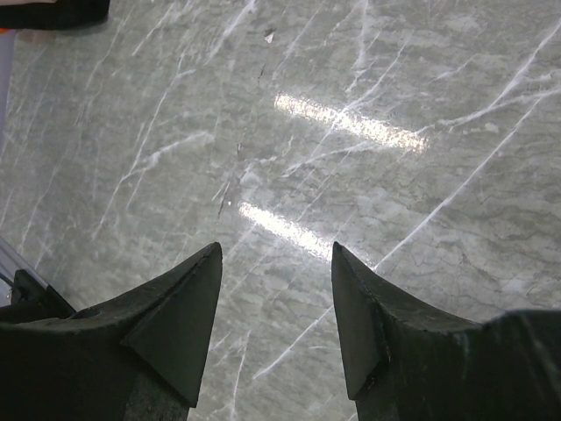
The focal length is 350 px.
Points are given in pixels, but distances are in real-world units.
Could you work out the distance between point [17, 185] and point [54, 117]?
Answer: 15.8 centimeters.
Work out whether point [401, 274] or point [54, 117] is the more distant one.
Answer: Point [54, 117].
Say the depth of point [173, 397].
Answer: 8.9 centimeters.
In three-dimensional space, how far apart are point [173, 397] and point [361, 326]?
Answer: 5.2 centimeters.
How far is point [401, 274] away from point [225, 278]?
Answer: 17.5 centimeters.
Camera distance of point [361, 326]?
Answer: 8.6 centimeters.
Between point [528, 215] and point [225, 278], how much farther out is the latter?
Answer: 12.9 centimeters.
